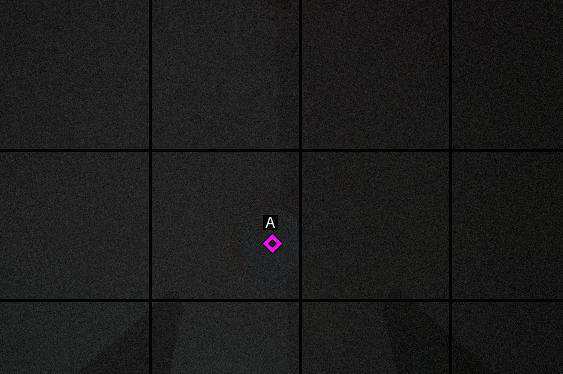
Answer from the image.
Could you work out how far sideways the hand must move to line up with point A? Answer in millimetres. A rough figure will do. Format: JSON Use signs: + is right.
{"right_mm": -8}
